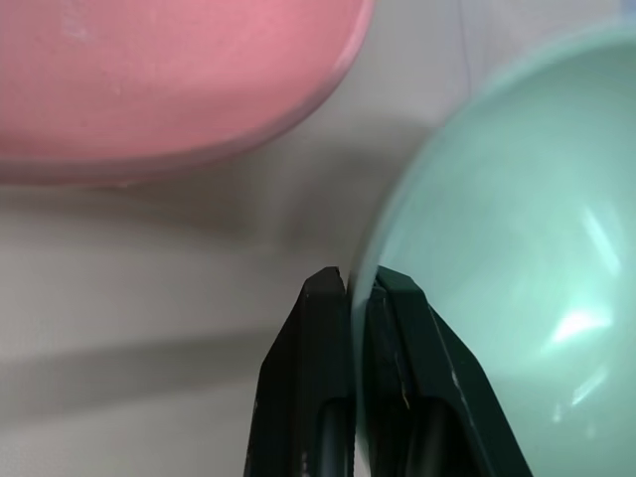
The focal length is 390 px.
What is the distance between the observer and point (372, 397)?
0.216 ft

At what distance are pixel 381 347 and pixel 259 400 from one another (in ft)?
0.072

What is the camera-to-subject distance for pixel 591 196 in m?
0.124

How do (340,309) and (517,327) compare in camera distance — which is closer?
(340,309)

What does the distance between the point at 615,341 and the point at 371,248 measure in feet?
0.362

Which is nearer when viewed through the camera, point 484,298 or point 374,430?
point 374,430

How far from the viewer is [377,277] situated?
3.12 inches

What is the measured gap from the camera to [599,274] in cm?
12.8

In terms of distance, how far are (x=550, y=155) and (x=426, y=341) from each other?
0.269 ft

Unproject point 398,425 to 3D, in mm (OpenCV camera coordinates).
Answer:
(14, 30, 63)

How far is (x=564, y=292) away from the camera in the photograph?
0.128m

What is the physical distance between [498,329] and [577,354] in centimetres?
3.4

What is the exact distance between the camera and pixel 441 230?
108 millimetres

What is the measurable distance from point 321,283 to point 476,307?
66 mm

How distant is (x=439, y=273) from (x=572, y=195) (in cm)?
5.2

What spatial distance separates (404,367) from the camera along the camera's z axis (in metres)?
0.064

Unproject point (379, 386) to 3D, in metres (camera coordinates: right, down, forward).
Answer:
(0.011, 0.024, 0.063)

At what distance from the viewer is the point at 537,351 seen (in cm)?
13.1

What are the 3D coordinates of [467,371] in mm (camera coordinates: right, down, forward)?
(25, 22, 64)

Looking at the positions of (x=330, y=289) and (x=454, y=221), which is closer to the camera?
(x=330, y=289)

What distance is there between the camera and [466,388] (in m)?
0.061
